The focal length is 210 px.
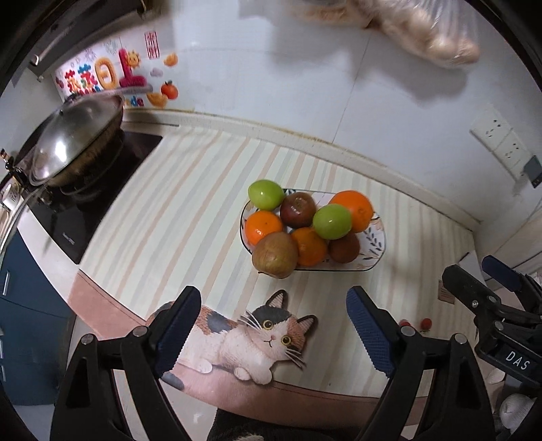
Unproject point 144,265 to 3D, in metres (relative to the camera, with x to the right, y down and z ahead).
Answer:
(-0.237, 0.065, 0.330)

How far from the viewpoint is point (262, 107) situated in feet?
1.352

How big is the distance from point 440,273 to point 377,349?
1.539 feet

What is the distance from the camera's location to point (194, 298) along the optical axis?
0.334ft

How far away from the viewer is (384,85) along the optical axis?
0.885 feet

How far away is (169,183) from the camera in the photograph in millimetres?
413

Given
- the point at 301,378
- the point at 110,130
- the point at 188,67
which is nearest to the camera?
the point at 301,378

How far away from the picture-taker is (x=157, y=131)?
490mm

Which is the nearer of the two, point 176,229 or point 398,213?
point 176,229

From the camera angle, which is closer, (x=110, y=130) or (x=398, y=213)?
(x=110, y=130)

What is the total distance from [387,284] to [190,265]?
1.221 feet

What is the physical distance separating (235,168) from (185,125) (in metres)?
0.239

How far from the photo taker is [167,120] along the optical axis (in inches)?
19.58

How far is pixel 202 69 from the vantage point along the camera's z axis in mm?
345

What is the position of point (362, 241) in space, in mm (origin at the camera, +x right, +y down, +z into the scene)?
(176, 22, 379)

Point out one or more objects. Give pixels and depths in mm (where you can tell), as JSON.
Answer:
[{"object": "oval patterned plate", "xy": [374, 243], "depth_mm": 371}, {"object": "lidded wok", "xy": [68, 142]}]

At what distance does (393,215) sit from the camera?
42.5cm

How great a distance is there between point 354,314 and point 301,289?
24.6 centimetres
